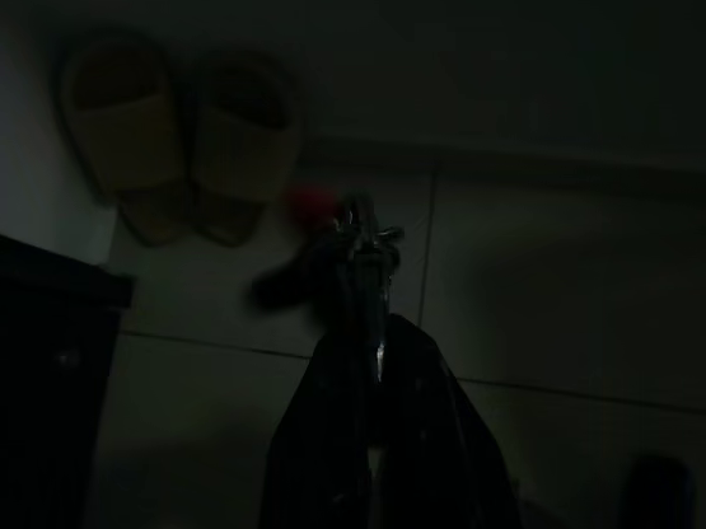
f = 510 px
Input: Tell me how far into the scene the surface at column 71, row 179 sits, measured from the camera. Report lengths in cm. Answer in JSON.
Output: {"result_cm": 58.1}
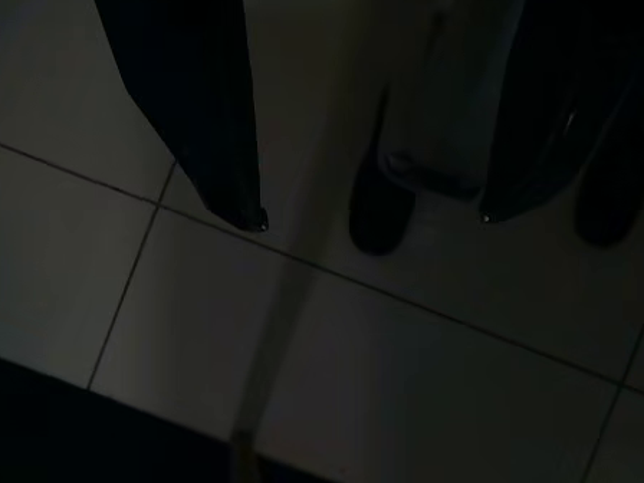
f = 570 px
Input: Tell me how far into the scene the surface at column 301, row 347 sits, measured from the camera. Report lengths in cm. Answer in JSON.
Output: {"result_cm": 65.7}
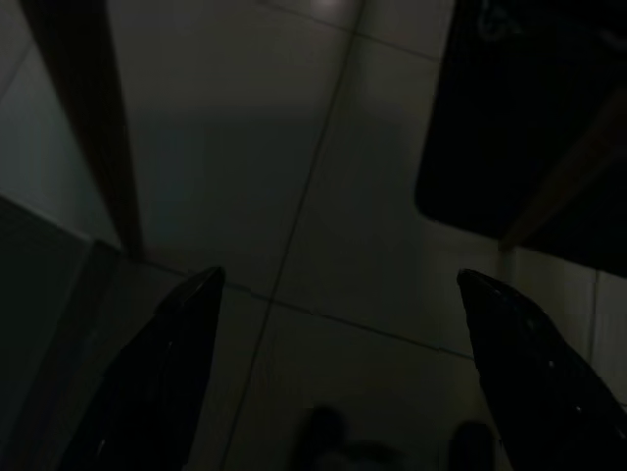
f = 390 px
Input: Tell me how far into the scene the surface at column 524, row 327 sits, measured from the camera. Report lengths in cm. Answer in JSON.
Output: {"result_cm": 8.1}
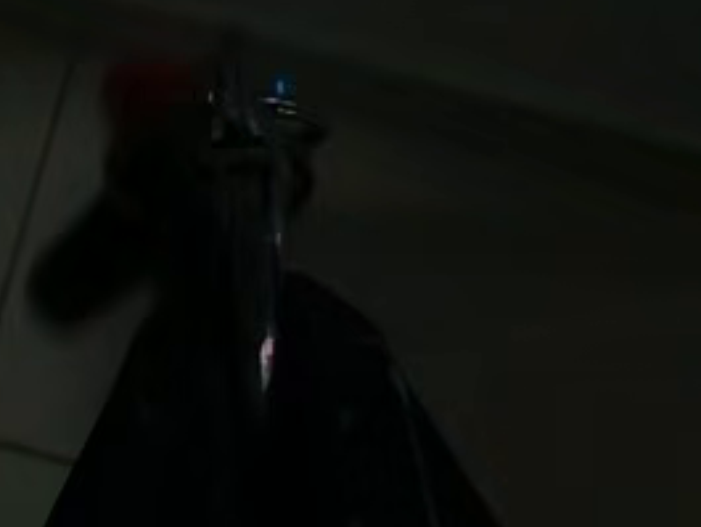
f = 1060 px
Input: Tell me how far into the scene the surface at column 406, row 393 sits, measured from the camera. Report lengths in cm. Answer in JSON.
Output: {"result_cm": 8.4}
